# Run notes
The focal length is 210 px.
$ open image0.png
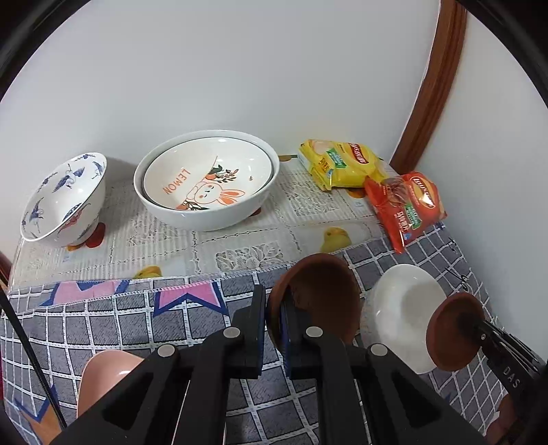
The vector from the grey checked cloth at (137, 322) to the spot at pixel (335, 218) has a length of 30 centimeters.
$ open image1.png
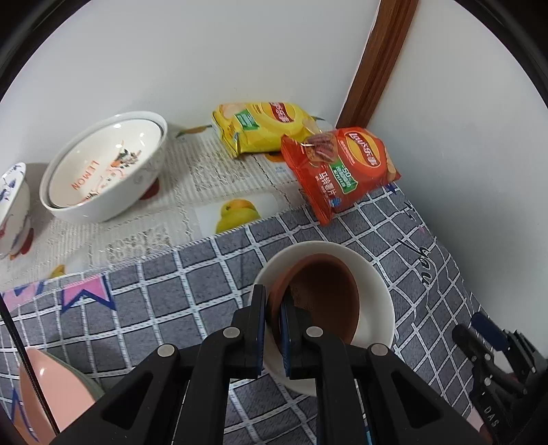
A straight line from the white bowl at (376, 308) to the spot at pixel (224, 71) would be 40 centimeters long.
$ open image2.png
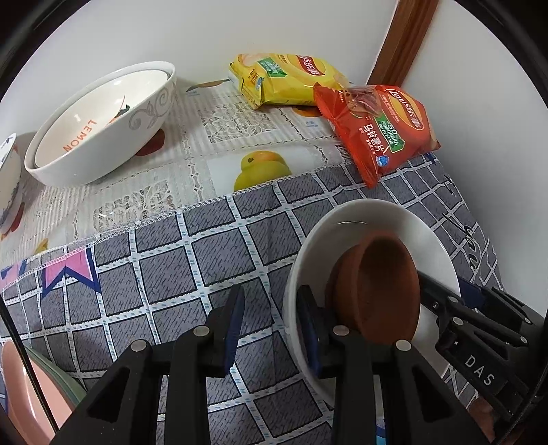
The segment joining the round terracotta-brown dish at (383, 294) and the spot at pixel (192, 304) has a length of 12 centimeters.
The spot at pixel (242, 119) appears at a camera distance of 21 centimeters.
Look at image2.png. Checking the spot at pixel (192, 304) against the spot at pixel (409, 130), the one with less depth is the spot at pixel (192, 304).
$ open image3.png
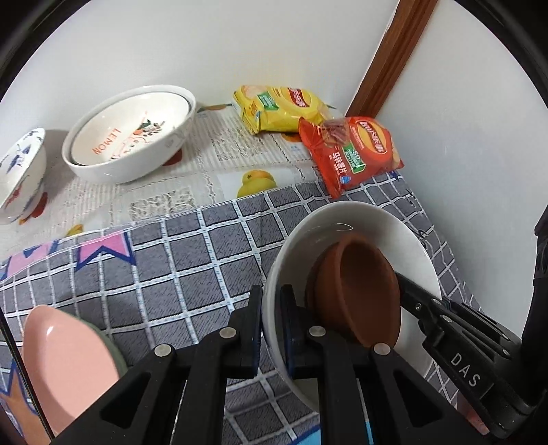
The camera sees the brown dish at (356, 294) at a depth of 12 centimeters.
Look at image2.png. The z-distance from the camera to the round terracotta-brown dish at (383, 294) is 12 centimeters.
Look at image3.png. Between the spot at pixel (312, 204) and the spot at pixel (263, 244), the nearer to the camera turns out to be the spot at pixel (263, 244).
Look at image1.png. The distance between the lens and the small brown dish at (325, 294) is 14 centimeters.
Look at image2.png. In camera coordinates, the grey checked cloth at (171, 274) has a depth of 13 centimeters.
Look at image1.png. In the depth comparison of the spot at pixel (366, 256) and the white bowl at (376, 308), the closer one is the white bowl at (376, 308).
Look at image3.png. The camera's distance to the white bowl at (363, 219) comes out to 13 centimeters.
